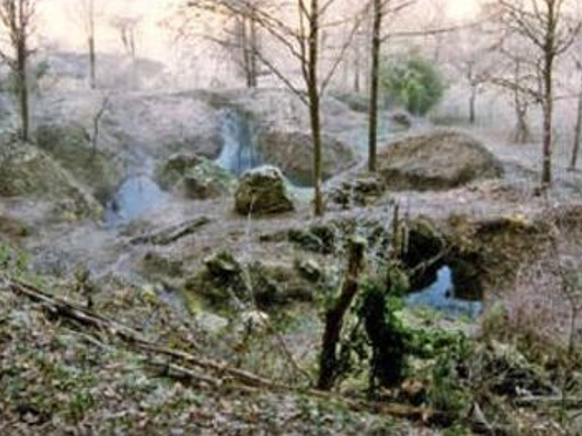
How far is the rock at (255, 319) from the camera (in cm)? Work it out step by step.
Endpoints: (241, 319), (270, 319)
True size ≈ 31.6 cm
Apparent size = 270 − 241 = 29 px
Focal length ≈ 720 px
Depth = focal length × true size ÷ apparent size = 720 × 31.6 ÷ 29 = 784.6 cm
